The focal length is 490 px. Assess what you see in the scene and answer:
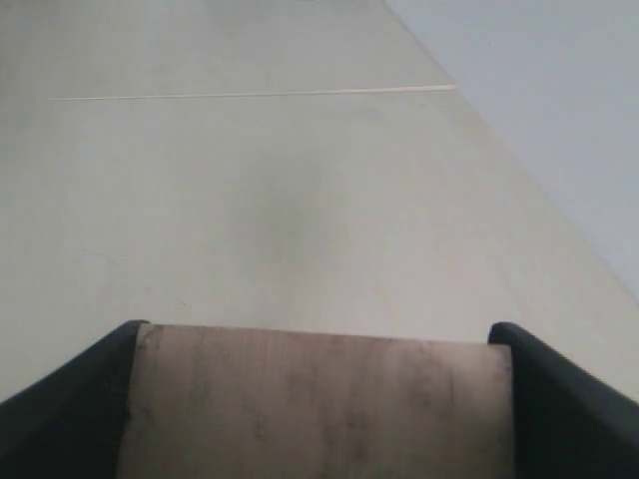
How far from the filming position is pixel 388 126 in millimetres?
564

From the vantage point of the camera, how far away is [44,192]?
444 millimetres

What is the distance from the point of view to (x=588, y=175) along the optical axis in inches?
17.72

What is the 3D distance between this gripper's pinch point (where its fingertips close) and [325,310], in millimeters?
258

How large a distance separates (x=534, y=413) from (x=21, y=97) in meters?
0.607

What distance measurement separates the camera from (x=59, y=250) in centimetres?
39.9

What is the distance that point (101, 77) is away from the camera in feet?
1.934

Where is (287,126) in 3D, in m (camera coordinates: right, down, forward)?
(-0.035, -0.105, 0.549)

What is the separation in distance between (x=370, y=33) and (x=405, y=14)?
0.078m

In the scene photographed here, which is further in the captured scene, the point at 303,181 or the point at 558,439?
the point at 303,181

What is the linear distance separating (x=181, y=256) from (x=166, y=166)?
12.1cm

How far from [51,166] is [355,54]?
41.7 cm

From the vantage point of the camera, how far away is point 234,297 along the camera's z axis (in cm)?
37.8

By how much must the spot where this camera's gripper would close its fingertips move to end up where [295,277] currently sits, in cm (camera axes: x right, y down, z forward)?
(-1.8, 1.5, 27.5)

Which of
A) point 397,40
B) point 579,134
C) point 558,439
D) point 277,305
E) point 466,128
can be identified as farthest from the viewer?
point 397,40

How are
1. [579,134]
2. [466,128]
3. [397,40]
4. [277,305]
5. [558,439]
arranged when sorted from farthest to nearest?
[397,40], [466,128], [579,134], [277,305], [558,439]

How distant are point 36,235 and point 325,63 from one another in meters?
0.416

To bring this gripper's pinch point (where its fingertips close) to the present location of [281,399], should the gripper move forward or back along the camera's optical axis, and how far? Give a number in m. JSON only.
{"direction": "back", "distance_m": 0.024}

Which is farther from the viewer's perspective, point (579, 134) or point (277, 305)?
point (579, 134)

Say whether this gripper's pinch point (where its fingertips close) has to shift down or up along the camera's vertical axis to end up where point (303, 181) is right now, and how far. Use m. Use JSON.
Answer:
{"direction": "up", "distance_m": 0.070}

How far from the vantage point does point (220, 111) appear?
0.559m

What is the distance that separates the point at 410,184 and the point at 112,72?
1.263ft

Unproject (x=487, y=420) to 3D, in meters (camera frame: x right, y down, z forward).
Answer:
(0.033, 0.039, 0.097)

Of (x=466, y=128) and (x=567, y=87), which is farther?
(x=466, y=128)

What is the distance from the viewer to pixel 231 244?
1.366ft

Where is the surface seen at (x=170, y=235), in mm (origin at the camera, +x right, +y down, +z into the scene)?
(-125, 13, 418)

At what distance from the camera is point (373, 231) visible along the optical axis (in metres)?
0.440
